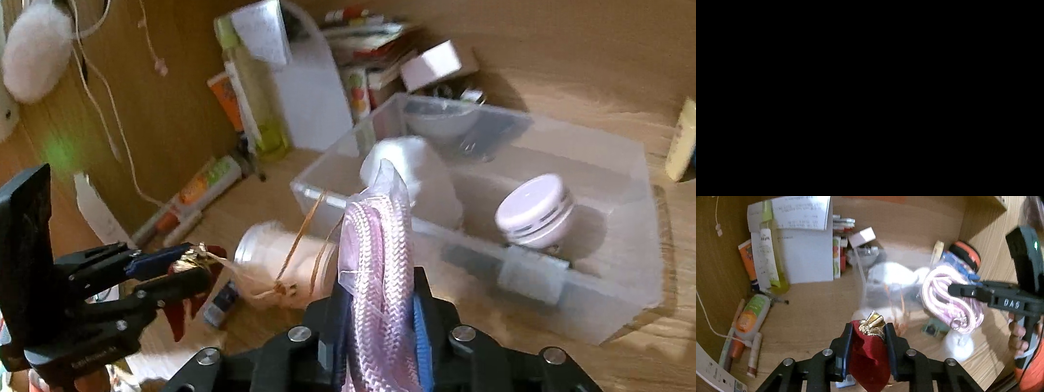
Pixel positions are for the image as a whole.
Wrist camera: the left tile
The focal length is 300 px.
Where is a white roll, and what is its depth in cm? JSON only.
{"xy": [411, 167], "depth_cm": 19.5}
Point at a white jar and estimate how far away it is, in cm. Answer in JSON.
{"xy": [280, 255], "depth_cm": 19.2}
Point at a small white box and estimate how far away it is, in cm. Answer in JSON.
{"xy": [433, 63], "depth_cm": 29.6}
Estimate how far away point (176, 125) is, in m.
0.353
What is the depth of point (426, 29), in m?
0.336
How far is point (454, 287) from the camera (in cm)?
20.3
